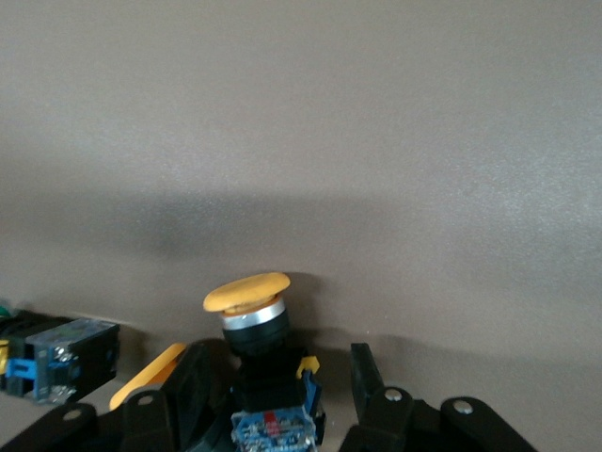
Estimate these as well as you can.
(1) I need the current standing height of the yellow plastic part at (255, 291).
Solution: 1.2 in
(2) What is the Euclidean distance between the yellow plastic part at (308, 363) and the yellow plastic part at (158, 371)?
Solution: 2.5 in
